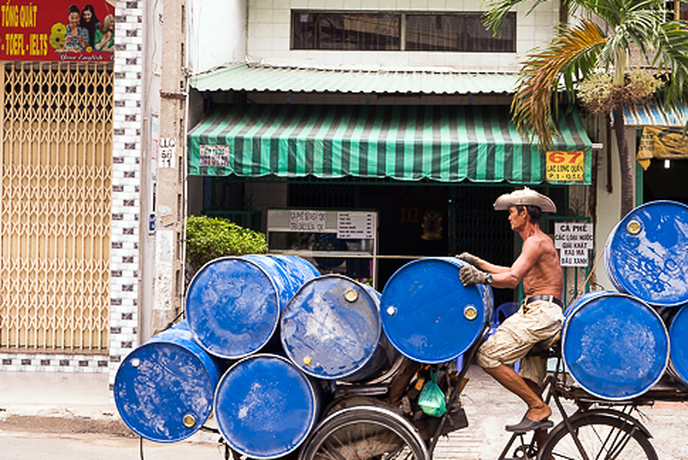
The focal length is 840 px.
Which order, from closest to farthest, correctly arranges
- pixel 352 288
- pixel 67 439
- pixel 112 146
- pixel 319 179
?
pixel 352 288, pixel 67 439, pixel 112 146, pixel 319 179

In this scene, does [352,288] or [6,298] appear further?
[6,298]

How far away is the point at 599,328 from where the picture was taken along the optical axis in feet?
15.0

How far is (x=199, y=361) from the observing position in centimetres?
476

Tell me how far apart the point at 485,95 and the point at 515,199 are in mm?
6077

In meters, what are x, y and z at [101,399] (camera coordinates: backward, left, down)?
(-8.21, 2.33, 1.63)

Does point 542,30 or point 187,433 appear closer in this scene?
point 187,433

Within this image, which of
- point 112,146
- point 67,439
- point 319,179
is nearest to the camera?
point 67,439

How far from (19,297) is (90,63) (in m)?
2.73

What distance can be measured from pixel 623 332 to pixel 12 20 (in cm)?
753

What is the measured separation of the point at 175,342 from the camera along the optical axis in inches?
188

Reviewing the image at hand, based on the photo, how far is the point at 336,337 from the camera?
466 centimetres

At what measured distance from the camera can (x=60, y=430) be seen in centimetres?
768

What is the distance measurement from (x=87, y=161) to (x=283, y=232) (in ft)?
8.25

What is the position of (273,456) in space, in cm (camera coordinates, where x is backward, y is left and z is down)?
(-471, 39, 125)

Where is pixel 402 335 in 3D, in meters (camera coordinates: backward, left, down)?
(-4.62, -0.32, 0.58)

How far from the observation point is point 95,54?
9.28 m

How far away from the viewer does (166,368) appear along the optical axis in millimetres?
4794

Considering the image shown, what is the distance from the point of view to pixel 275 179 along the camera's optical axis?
1126cm

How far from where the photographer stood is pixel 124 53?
27.8ft

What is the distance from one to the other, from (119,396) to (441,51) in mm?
8137

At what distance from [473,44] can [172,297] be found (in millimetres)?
6439

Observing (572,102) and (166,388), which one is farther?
(572,102)
